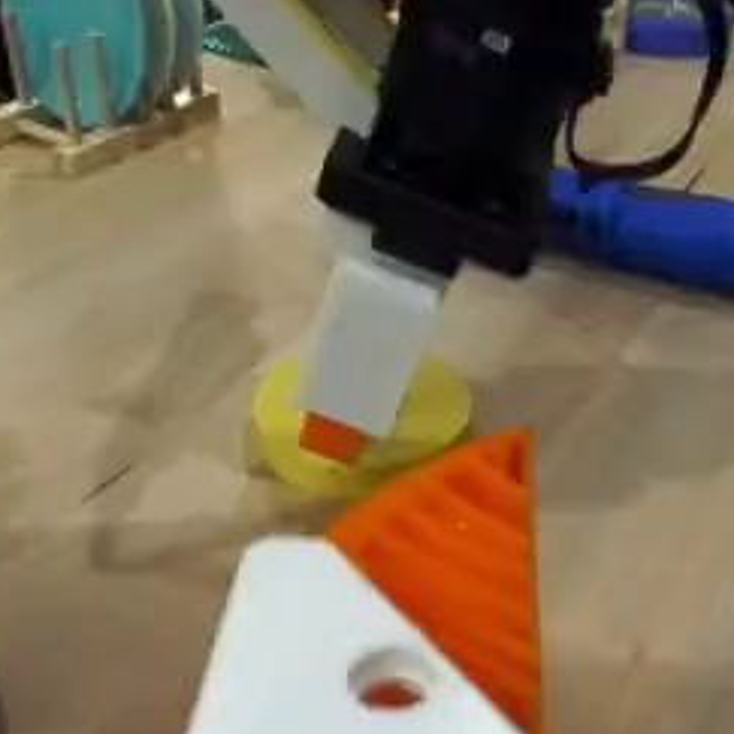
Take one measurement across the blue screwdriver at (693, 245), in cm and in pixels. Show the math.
Real size ≈ 4.5 cm
Opposite edges: (686, 284), (704, 195)
Size in pixels = √((704 − 686)² + (284 − 195)²) = 91 px
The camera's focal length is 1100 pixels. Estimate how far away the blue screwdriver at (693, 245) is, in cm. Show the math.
Distance from the camera = focal length × real size / size in pixels = 1100 × 4.5 / 91 = 54.4 cm
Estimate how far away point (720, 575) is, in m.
0.401
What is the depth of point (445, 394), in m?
0.458
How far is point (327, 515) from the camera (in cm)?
41.5
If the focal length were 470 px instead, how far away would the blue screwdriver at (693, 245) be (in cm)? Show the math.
Distance from the camera = focal length × real size / size in pixels = 470 × 4.5 / 91 = 23.2 cm
